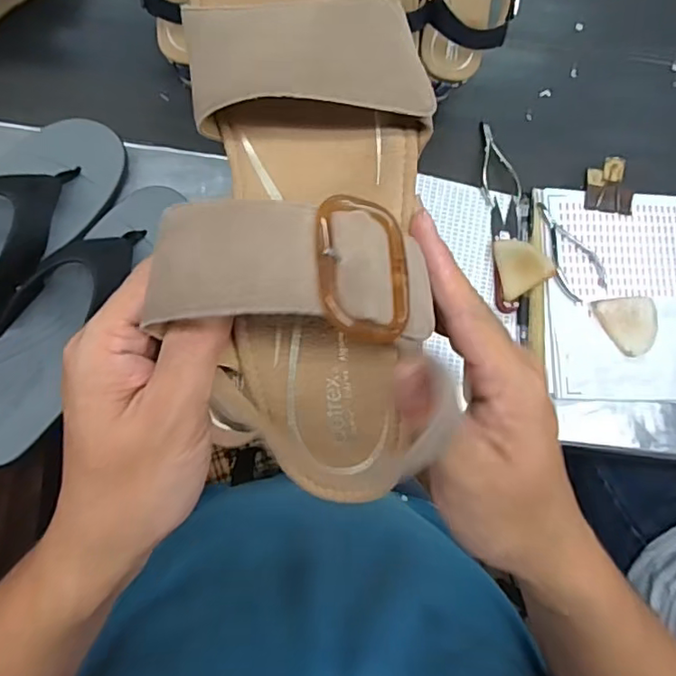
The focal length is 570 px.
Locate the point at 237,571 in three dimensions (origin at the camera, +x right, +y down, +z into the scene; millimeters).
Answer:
(-56, 126, 330)

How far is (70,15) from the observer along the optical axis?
578 millimetres

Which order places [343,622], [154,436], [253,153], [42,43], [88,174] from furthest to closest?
1. [42,43]
2. [88,174]
3. [343,622]
4. [253,153]
5. [154,436]

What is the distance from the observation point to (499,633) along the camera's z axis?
336mm

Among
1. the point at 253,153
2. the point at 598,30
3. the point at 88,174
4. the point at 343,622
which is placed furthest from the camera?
the point at 598,30

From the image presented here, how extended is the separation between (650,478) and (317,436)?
0.671 meters

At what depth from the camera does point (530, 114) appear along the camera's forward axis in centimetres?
61.0

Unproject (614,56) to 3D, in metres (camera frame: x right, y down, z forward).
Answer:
(0.322, -0.330, 0.634)

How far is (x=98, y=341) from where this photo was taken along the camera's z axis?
0.673 feet

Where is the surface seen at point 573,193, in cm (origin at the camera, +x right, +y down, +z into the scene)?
(24.5, -15.3, 58.6)

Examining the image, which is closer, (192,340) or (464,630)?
(192,340)

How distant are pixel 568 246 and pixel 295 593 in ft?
1.425

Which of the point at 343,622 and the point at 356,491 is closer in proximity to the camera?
the point at 356,491

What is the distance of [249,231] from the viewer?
183mm

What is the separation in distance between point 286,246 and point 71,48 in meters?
0.573

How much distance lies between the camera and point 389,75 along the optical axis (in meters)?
0.204

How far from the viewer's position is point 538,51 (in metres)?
0.628

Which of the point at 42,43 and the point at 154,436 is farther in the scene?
the point at 42,43

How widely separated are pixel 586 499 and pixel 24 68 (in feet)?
2.856

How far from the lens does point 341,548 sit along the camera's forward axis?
0.322 m

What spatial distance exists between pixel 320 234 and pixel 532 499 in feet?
0.428

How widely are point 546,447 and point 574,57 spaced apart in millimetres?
571

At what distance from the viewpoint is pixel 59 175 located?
488 mm
